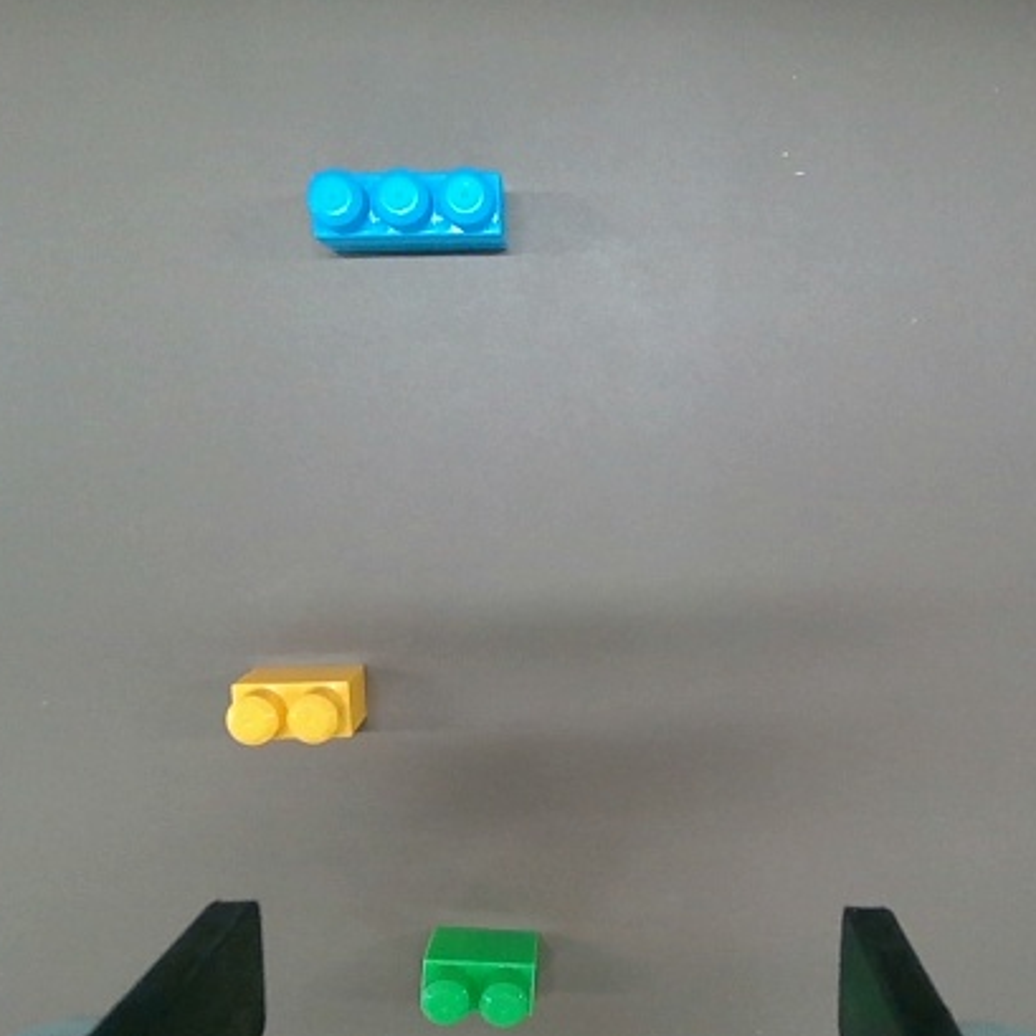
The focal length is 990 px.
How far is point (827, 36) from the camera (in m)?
0.521
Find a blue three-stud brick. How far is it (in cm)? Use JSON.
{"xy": [406, 211], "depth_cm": 48.0}
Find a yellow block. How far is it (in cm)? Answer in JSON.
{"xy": [300, 705], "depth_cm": 50.5}
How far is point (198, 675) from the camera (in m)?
0.558
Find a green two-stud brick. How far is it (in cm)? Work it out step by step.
Position in the image: (482, 973)
Endpoints: (422, 974), (538, 979)
Size in pixels = √((538 - 422)² + (979 - 974)²) = 116 px
Physical size ≈ 6.5 cm
Depth = focal length × physical size / size in pixels = 990 × 6.5 / 116 = 55.5 cm
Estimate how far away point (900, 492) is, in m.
0.558
